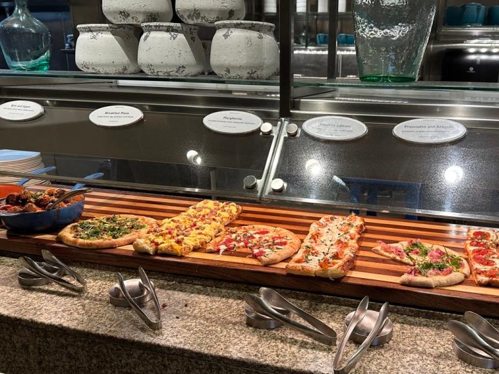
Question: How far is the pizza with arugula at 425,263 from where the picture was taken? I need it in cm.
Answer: 125 centimeters from the camera.

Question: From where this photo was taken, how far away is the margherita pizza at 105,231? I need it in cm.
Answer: That's 144 centimeters.

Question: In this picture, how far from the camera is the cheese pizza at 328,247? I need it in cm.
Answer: It's about 134 centimeters away.

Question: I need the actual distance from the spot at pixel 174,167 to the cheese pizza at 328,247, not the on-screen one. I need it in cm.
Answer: I get 41 centimeters.

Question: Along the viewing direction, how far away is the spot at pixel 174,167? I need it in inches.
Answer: Depth: 48 inches.

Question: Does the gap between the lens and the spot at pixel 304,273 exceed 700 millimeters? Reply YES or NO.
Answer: YES.

